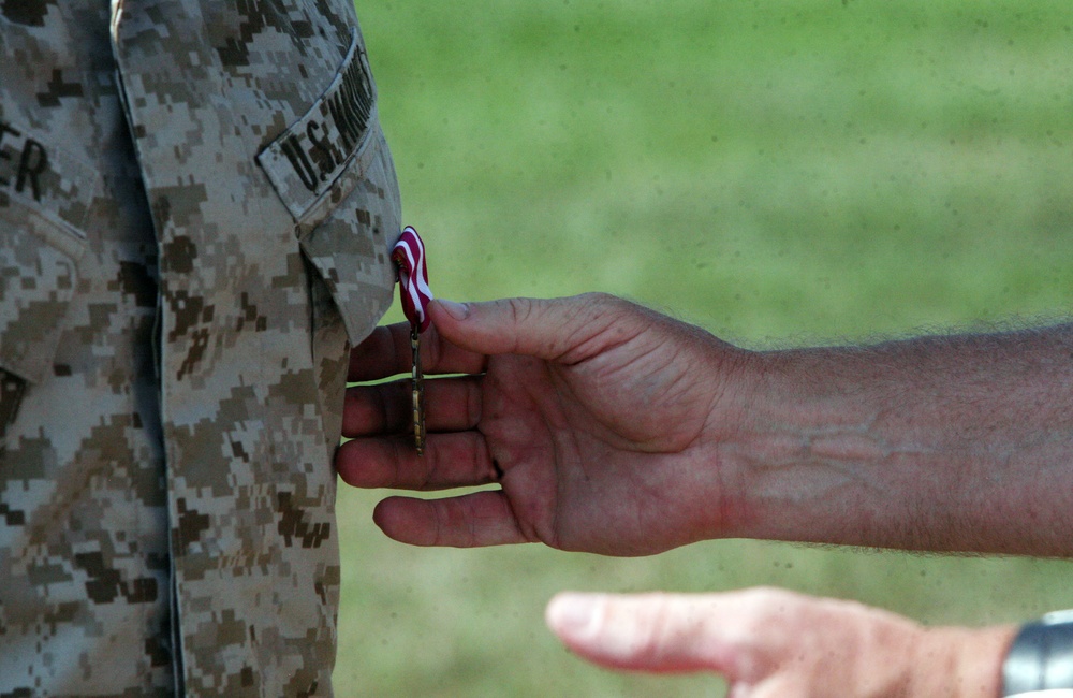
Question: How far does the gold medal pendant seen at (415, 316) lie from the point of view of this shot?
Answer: 31.7in

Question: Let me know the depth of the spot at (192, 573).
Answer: 27.0in

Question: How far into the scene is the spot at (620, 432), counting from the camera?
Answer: 35.5in

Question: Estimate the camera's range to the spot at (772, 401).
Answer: 36.0in

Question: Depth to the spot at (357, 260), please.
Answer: 29.0in

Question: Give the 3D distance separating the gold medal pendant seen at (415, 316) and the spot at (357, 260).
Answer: 2.8in

